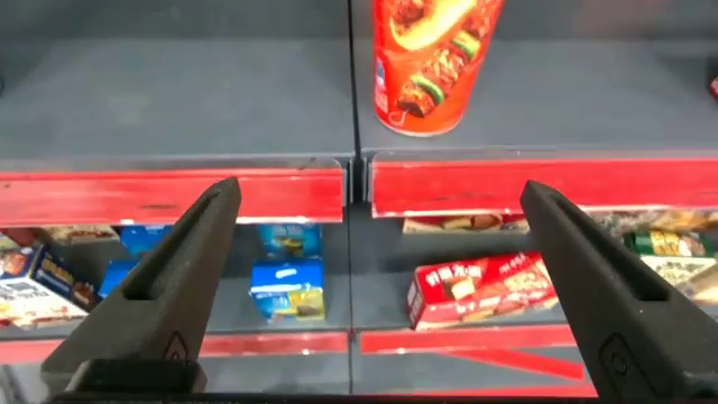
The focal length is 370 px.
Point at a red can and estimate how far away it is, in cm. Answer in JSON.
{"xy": [432, 62], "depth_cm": 20.2}
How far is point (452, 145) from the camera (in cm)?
24.1
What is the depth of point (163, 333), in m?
0.07
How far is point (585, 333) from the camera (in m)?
0.09
